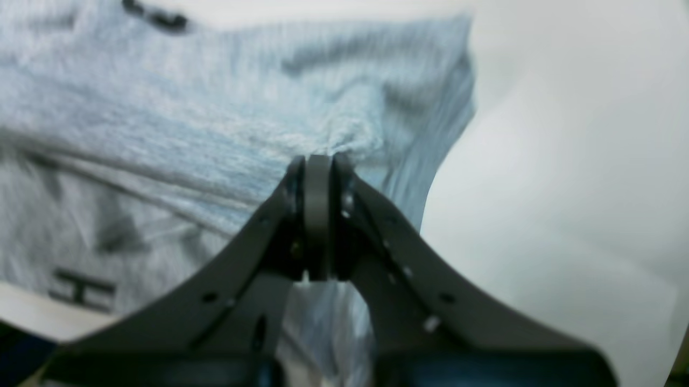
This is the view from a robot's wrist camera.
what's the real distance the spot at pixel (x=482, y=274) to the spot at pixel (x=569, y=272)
Estimated: 0.075 meters.
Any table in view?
yes
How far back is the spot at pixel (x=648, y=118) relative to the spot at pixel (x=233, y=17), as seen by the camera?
Something like 0.056 meters.
